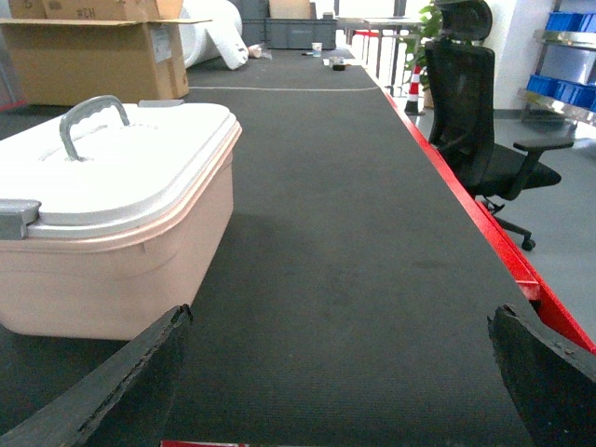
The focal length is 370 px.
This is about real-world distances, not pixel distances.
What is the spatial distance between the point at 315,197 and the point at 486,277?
0.308m

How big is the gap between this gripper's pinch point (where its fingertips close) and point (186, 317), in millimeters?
43

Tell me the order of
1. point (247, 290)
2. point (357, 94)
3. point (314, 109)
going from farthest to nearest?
point (357, 94) > point (314, 109) > point (247, 290)

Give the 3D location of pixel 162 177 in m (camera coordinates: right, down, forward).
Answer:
(-0.120, -0.047, 0.316)

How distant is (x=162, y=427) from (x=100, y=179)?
0.278 meters

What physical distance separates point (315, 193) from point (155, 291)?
15.86 inches

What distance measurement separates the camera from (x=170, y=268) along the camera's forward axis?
0.337m

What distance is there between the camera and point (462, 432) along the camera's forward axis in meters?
0.311

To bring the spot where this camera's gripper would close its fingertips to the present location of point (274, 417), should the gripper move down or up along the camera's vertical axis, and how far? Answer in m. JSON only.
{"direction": "down", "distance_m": 0.135}

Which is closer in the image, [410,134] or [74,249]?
[74,249]

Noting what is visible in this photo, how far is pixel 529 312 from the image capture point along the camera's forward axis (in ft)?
1.383

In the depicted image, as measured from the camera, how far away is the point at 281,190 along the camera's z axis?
0.689 m

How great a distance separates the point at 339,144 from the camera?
3.005 ft

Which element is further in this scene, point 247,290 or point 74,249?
point 247,290

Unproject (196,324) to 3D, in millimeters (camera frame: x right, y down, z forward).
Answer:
(-115, 98, 399)

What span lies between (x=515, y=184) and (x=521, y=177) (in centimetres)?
3.9

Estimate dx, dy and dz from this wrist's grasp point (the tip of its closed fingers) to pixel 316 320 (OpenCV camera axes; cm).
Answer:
(0.3, 7.2, 30.5)

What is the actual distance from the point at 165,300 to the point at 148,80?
102.9 cm

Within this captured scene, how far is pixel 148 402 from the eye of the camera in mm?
82

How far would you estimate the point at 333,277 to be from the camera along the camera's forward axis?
469 mm

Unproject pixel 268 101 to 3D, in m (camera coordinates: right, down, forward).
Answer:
(-0.125, -0.456, 1.304)

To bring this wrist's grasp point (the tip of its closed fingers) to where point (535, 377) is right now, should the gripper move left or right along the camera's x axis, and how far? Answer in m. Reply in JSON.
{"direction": "right", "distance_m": 0.042}

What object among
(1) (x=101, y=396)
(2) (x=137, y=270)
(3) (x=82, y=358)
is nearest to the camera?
(1) (x=101, y=396)

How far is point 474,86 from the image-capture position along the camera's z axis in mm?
1460

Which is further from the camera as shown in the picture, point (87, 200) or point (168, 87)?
point (168, 87)

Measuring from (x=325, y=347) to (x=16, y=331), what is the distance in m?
0.305

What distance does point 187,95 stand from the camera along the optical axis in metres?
1.378
